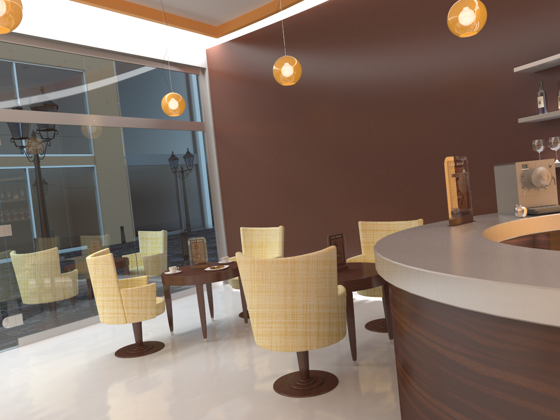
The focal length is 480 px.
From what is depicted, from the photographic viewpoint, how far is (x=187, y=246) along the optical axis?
7343mm

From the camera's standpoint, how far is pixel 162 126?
709 centimetres

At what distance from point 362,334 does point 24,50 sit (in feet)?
16.1

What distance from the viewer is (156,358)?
4477 millimetres

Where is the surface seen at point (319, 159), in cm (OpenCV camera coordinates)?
(54, -69, 659)

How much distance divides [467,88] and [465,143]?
1.84 ft

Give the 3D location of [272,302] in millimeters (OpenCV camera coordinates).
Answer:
(-52, 607, 3192)

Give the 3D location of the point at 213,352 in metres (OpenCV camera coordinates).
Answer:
(-0.62, 1.32, 4.48)

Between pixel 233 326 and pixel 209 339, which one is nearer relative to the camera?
pixel 209 339

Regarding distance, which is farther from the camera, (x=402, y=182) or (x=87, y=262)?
(x=402, y=182)

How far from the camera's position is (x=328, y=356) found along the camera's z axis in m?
4.04

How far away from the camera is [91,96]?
6231 mm

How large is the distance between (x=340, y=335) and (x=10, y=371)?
324 cm

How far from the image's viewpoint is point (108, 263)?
4.38 metres

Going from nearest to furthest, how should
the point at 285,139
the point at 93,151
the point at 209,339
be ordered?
the point at 209,339, the point at 93,151, the point at 285,139

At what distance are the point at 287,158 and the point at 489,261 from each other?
5.40 m

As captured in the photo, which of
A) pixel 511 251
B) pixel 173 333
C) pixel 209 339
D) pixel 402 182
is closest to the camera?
pixel 511 251

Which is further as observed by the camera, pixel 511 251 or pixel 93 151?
pixel 93 151

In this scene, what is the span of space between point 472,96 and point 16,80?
5003mm

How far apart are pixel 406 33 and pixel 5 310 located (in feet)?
17.7

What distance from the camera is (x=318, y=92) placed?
256 inches

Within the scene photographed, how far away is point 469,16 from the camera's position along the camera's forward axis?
12.2ft

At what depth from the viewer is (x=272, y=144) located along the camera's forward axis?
711 cm
